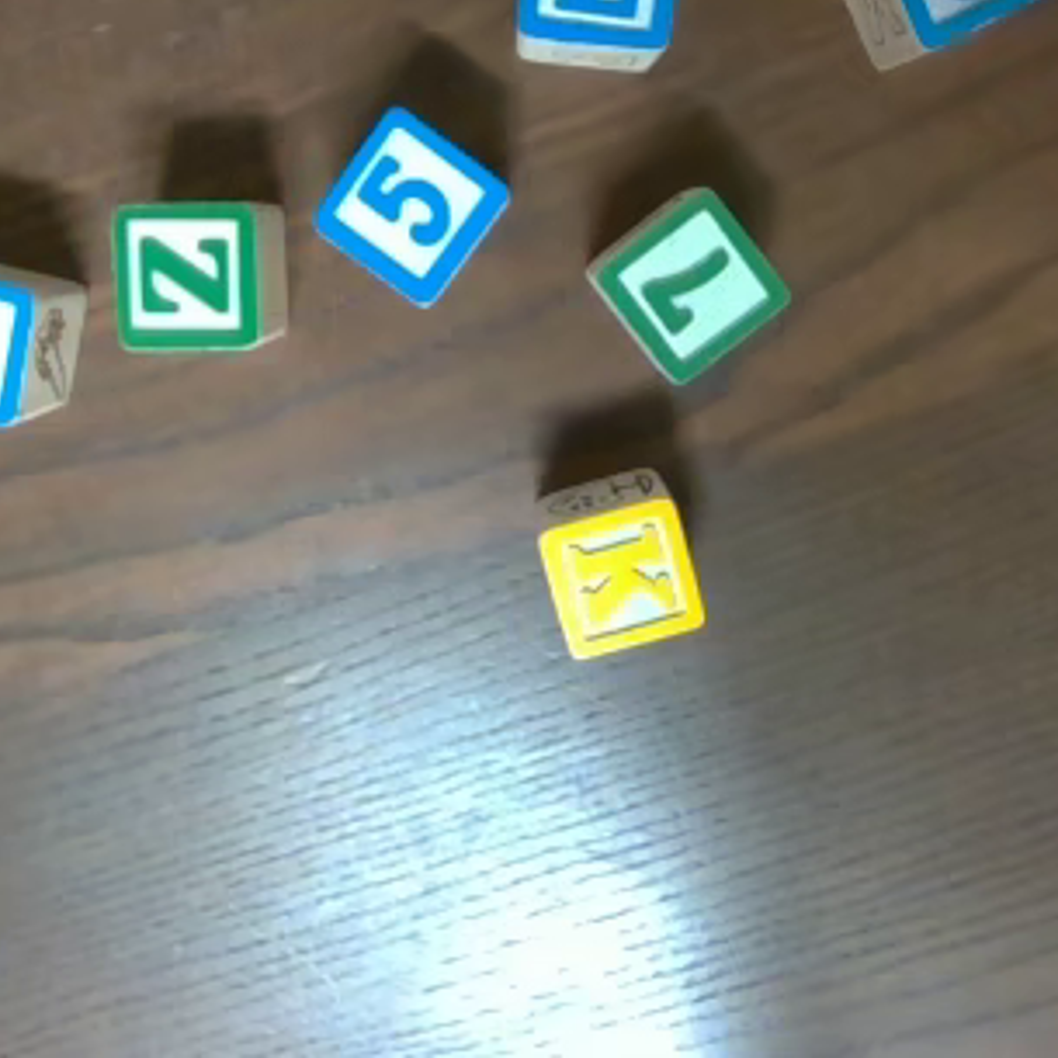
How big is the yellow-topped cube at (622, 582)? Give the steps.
Actual span ≈ 3.6 cm
Edge pixels: (596, 485), (639, 642)
Span in the image = √((639 - 596)² + (642 - 485)²) = 163 px
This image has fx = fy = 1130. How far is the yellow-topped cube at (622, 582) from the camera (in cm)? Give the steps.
Depth = focal length · actual span / span in the image = 1130 · 3.6 / 163 = 25.0 cm
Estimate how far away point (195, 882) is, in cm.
28.8
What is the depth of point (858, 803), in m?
0.28
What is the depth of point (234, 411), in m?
0.27
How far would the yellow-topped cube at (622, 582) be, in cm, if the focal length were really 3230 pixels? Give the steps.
Depth = focal length · actual span / span in the image = 3230 · 3.6 / 163 = 71.3 cm
